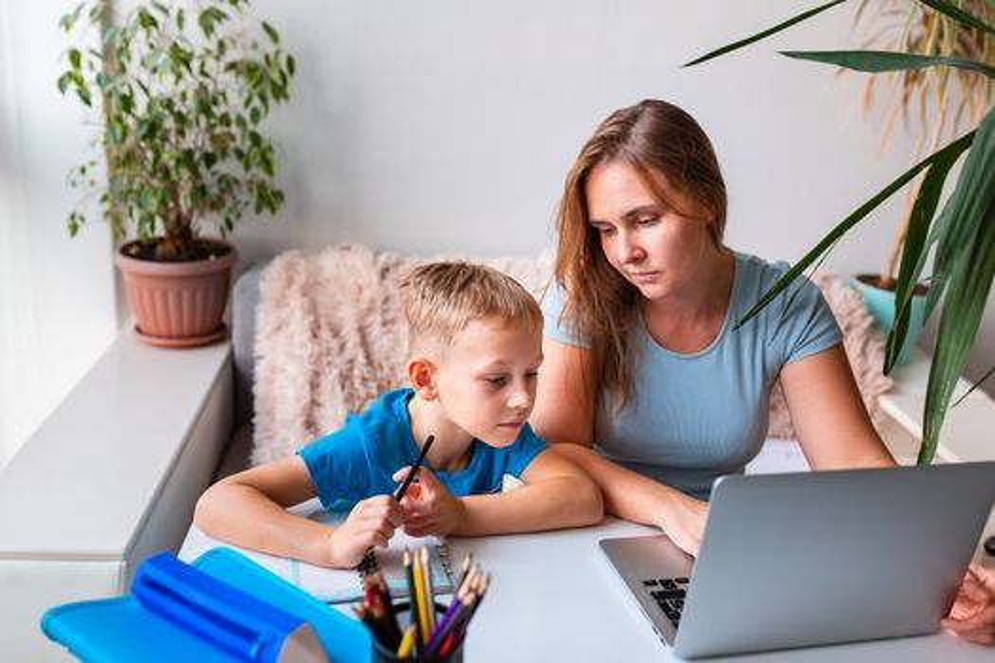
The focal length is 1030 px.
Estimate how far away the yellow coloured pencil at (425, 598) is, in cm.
77.1
